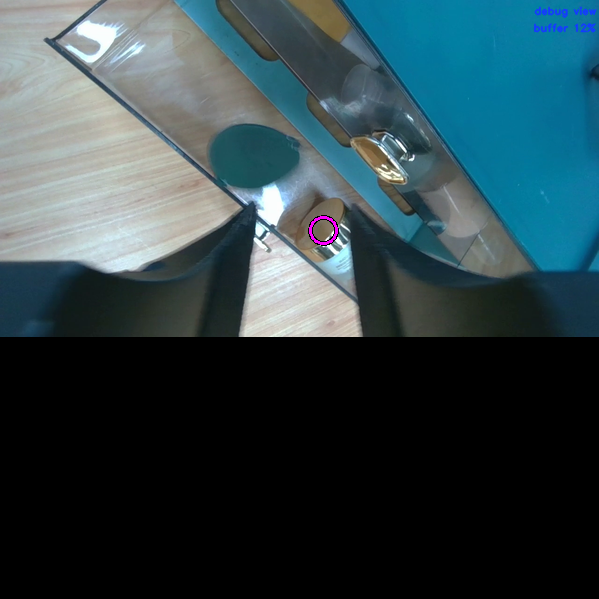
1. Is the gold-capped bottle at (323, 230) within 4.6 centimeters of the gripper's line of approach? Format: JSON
{"result": false}
